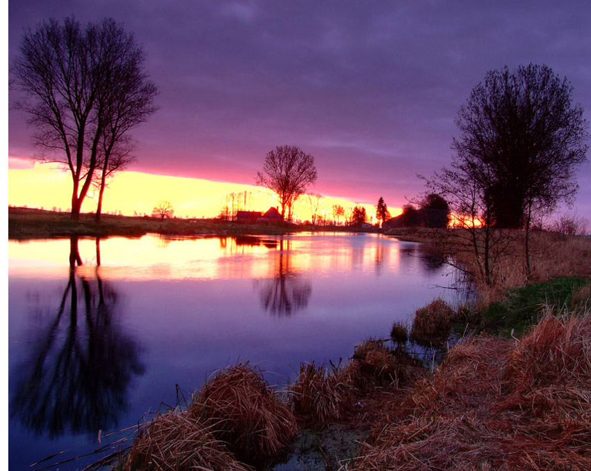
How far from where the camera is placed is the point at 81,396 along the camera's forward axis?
430 cm

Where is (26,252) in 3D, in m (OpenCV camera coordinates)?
(-10.46, 0.65, 14.71)

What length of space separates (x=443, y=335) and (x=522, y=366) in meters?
3.30

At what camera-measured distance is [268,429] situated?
132 inches

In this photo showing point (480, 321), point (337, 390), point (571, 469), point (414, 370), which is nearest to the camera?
point (571, 469)

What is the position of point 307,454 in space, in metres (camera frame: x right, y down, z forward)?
(0.11, 1.92, 3.32)

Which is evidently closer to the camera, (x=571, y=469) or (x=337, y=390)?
(x=571, y=469)

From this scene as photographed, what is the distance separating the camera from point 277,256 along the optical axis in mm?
20078

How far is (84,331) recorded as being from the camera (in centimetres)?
642

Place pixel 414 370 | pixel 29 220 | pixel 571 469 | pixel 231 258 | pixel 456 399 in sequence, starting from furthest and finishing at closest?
pixel 29 220 → pixel 231 258 → pixel 414 370 → pixel 456 399 → pixel 571 469

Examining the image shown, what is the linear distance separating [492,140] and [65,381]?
1451 centimetres

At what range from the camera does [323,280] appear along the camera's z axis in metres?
13.1

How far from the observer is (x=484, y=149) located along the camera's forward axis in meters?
12.6

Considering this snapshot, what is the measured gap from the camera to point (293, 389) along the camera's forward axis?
4.30 m

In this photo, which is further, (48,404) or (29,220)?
(29,220)

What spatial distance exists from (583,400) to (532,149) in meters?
11.8

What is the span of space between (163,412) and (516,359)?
3.72m

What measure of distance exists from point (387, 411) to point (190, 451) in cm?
206

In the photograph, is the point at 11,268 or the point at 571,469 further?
the point at 11,268

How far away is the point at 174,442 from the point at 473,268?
15.2 m

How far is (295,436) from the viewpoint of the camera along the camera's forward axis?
3.59 m

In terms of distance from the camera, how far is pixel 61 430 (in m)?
3.70

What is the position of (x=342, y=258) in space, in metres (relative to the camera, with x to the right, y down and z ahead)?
(2.56, 1.25, 20.69)
